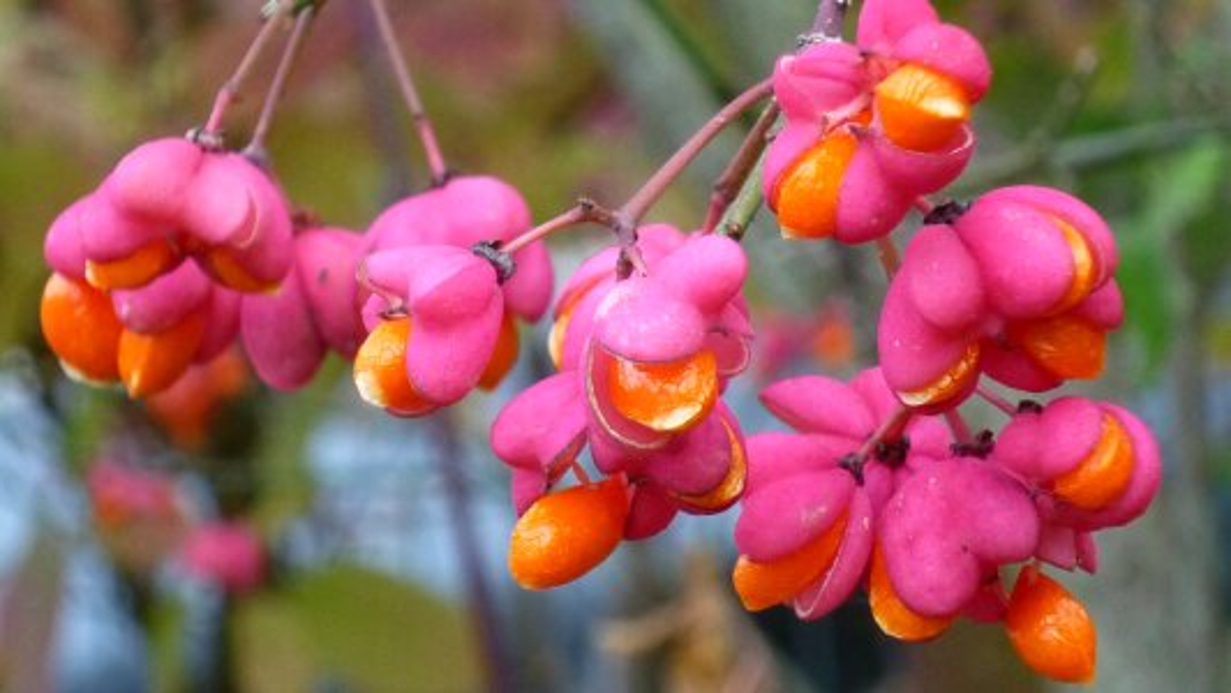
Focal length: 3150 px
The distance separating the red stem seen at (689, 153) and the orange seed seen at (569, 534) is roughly 0.021 m.
